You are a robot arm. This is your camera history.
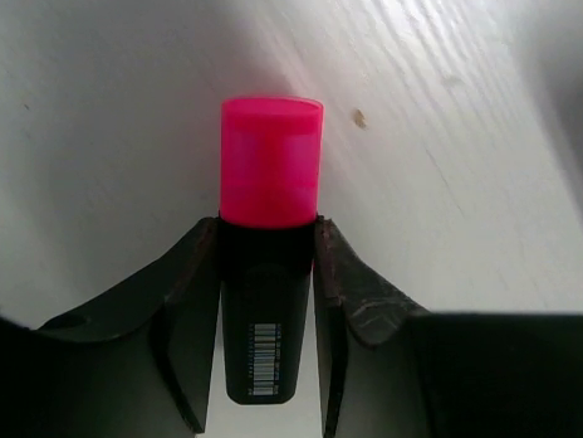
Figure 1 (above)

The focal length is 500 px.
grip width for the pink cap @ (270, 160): 3cm
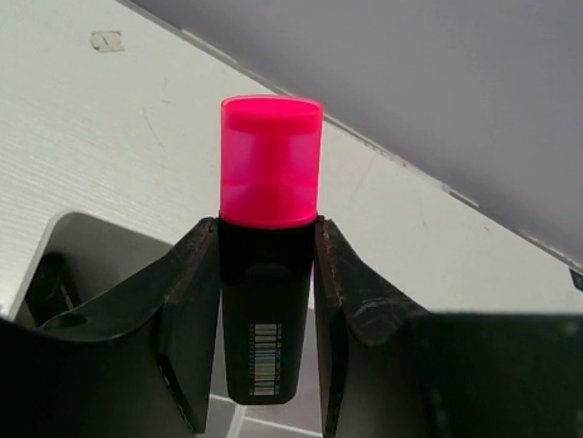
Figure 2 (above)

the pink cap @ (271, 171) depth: 12cm
